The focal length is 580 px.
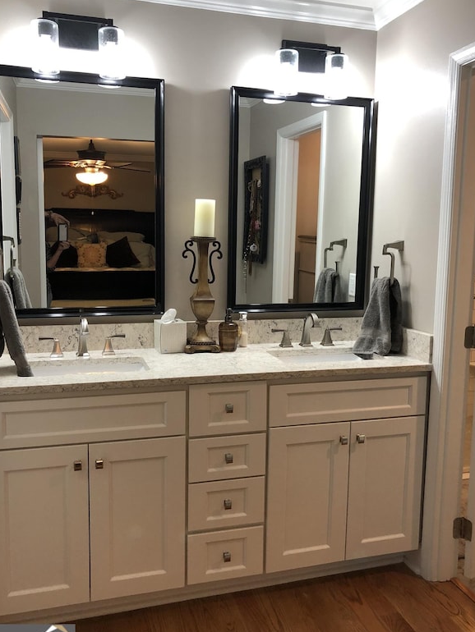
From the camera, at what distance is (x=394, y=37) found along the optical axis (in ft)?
8.40

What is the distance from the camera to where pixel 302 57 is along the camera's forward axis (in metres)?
2.57

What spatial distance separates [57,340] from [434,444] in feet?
5.25

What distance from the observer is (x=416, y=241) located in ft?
8.05

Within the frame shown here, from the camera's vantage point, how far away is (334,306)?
2.78 meters

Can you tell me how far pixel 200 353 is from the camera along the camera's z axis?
2.46m

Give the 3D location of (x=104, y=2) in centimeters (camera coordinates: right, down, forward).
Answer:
(-54, -127, 234)

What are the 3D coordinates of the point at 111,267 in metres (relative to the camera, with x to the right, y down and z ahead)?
(-0.54, -0.21, 2.48)

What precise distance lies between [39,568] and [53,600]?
0.43 feet

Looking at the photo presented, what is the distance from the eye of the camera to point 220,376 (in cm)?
210

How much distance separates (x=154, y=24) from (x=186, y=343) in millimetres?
1342

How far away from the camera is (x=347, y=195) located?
2.74m

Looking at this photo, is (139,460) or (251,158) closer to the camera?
(139,460)

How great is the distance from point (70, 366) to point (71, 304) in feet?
0.94

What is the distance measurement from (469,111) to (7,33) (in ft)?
5.88

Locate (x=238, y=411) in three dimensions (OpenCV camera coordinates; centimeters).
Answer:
(0, 36, 216)

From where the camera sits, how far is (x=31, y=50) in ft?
7.46

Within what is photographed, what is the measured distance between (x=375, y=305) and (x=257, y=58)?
1.20 metres

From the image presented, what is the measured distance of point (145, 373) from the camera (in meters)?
2.12

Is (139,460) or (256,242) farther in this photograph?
(256,242)
